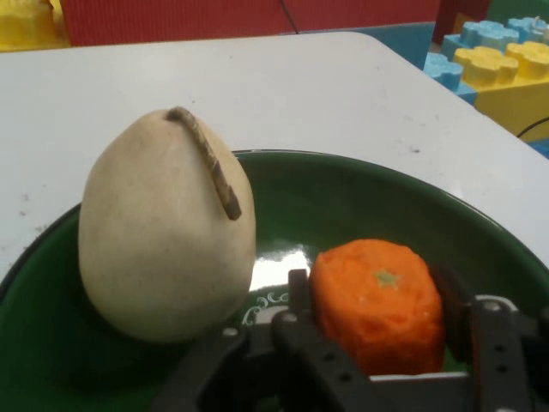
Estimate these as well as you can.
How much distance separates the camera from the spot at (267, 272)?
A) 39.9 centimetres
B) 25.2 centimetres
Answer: B
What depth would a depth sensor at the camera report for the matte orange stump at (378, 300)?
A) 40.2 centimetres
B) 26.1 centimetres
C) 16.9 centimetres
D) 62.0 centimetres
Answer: C
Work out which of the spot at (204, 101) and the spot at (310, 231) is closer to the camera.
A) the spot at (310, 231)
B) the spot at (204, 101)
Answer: A
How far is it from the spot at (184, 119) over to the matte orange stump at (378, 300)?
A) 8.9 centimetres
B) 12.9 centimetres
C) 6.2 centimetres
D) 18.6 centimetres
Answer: A
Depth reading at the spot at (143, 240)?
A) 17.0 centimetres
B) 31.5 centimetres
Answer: A
